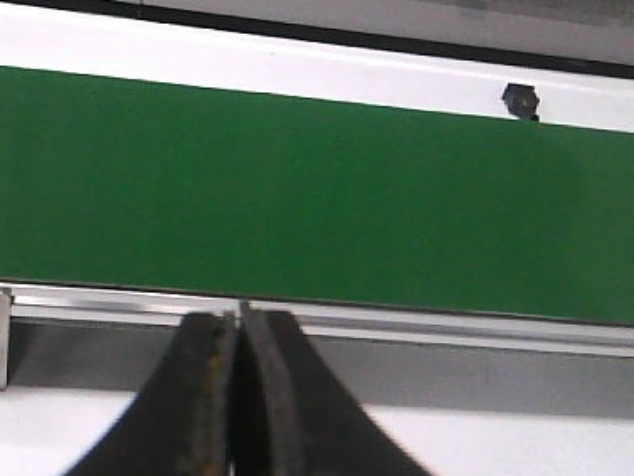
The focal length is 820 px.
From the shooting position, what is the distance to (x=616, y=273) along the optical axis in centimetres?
41.9

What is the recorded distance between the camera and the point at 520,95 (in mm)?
634

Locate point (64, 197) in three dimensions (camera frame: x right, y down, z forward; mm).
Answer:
(-115, -18, 366)

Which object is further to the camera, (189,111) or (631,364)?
(631,364)

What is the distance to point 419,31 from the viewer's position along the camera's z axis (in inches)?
25.89

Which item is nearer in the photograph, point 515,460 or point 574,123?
point 515,460

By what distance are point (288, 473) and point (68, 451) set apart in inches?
12.20

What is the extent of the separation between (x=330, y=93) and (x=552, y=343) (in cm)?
27.1

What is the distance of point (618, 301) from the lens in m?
0.41

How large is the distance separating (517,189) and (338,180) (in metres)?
0.10

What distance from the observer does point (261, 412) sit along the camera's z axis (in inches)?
3.93

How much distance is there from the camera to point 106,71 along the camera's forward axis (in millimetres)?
554

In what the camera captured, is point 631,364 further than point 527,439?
Yes

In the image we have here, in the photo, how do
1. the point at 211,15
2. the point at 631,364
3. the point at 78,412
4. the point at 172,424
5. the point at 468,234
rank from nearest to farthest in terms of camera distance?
the point at 172,424 → the point at 78,412 → the point at 468,234 → the point at 631,364 → the point at 211,15

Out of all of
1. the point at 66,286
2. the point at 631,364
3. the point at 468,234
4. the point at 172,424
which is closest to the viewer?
the point at 172,424

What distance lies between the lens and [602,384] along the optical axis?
465 mm

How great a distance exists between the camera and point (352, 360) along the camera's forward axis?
0.44 m

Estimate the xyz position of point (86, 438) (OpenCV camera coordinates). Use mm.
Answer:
(-103, 89, 369)

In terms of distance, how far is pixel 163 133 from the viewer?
41.5 cm

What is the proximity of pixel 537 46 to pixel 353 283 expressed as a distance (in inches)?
15.37

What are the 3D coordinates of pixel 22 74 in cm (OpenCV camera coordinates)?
(-15.6, -8.6, 42.1)

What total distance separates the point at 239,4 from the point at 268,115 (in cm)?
20.8

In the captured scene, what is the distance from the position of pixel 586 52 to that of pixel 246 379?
0.65 m
